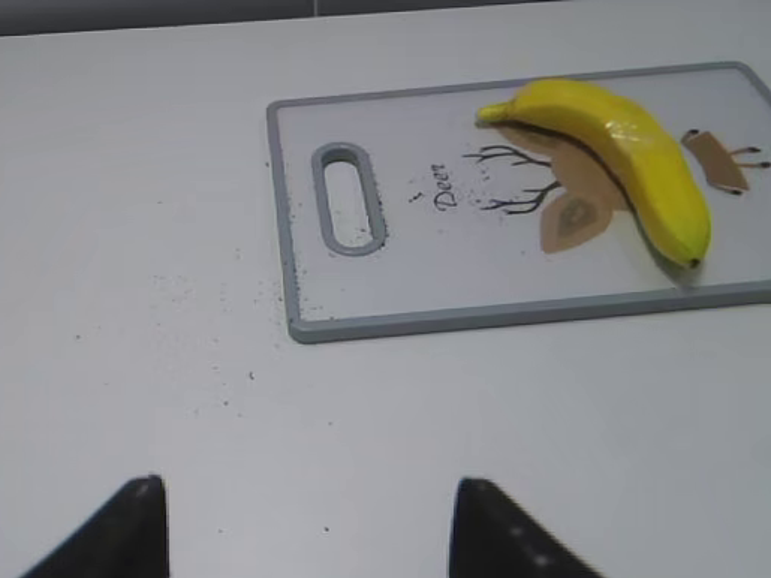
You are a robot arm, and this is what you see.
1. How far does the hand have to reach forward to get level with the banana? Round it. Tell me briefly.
Something like 35 cm.
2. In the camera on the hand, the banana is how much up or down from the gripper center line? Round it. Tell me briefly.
Looks like 2 cm up.
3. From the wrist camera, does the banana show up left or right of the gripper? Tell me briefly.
Right, I think.
